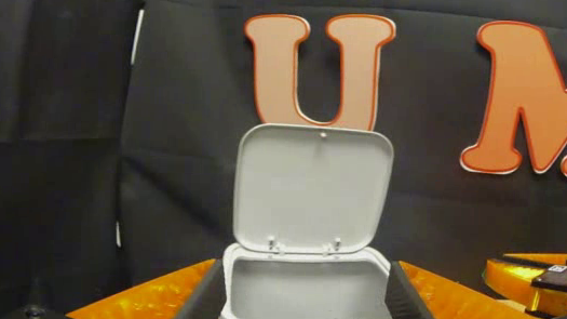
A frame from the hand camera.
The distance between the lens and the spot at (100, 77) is 67.7 cm.
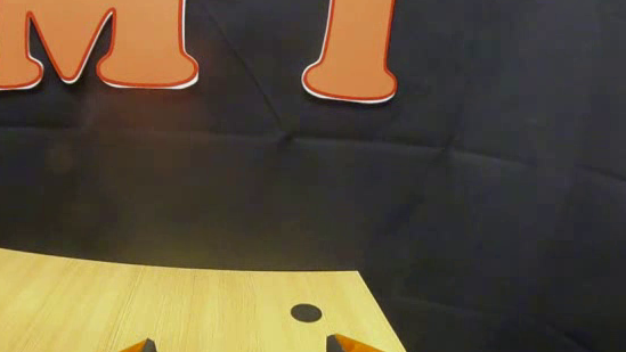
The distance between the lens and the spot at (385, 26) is 57.4 cm.
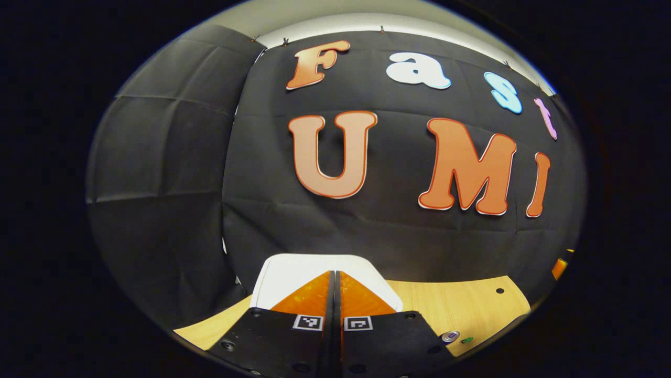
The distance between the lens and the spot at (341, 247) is 59.3 cm.
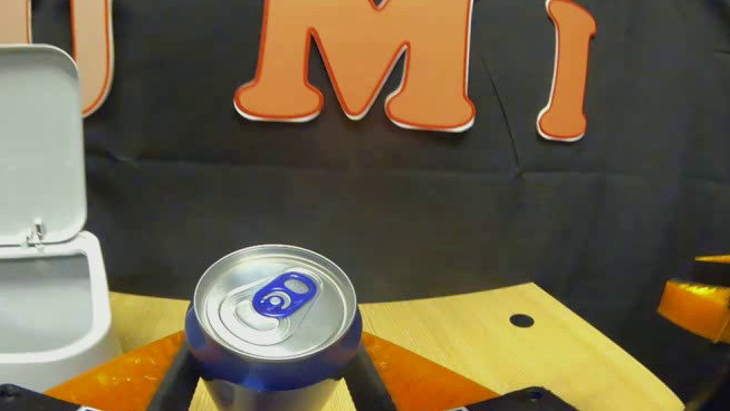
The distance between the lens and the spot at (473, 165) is 60.2 cm.
